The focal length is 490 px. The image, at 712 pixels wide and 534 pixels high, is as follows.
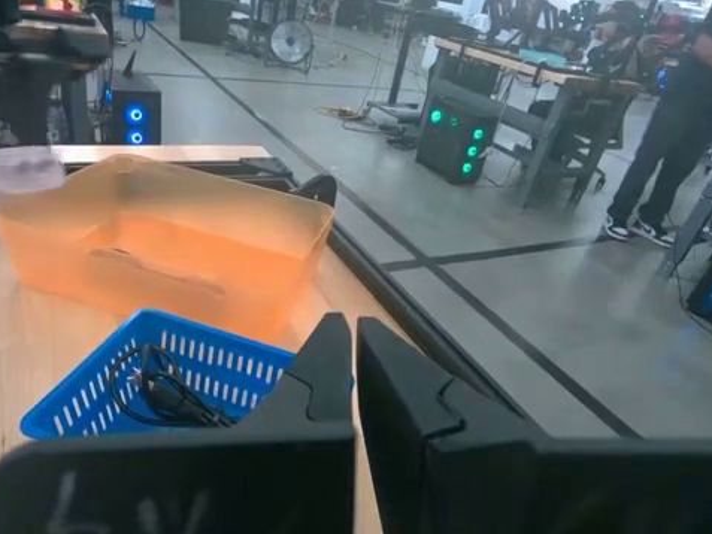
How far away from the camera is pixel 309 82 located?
5.106 meters

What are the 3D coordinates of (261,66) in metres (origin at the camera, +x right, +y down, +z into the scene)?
(-0.976, -2.071, 4.952)

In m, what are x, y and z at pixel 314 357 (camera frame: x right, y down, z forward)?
(-0.007, 0.015, 0.083)

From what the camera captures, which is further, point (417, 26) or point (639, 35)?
point (417, 26)

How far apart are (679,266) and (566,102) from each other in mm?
1089

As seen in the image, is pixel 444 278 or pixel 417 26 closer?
pixel 444 278

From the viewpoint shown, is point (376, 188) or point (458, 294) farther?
point (376, 188)

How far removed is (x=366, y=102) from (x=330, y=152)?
48.85 inches

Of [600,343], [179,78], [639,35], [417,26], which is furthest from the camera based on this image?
[179,78]

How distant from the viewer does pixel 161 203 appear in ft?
1.742

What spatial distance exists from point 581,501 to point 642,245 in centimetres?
341.0

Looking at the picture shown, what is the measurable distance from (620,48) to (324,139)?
6.395 ft

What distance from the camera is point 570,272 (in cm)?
250.4

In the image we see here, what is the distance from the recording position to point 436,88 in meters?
3.574

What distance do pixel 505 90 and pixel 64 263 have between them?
350.9cm

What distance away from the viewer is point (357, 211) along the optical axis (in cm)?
264.9

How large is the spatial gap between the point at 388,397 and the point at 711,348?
2549 millimetres

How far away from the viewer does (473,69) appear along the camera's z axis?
355.4cm

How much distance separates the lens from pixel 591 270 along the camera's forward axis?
2572 mm

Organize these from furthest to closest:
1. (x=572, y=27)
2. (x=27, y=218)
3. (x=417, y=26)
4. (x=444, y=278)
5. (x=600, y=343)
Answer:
1. (x=417, y=26)
2. (x=572, y=27)
3. (x=444, y=278)
4. (x=600, y=343)
5. (x=27, y=218)

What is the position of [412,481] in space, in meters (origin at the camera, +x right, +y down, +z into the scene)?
(0.008, 0.030, 0.068)

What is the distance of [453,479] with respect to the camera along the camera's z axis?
55 mm

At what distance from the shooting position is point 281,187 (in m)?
0.666
